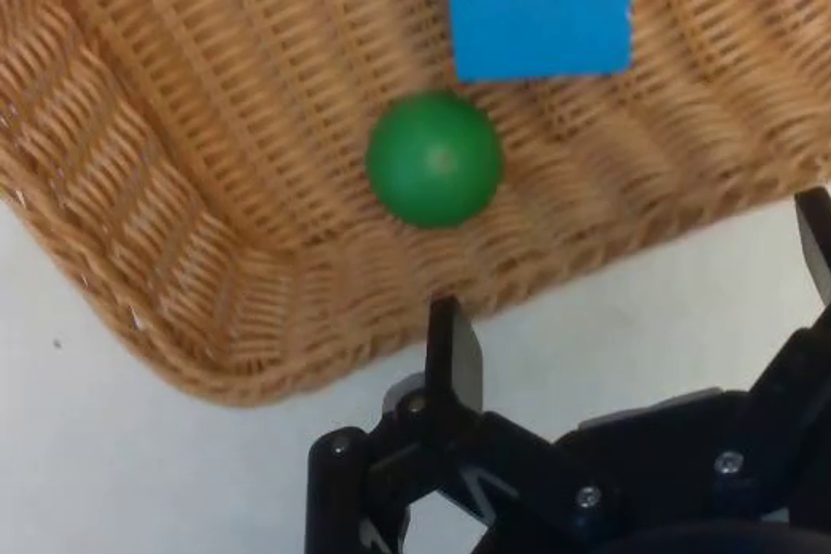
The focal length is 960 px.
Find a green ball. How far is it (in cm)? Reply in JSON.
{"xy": [433, 147], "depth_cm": 29.8}
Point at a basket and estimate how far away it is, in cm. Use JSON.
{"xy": [185, 136], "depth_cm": 33.4}
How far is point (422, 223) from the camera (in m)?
0.317
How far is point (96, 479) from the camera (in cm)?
44.1
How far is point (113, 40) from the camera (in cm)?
31.7
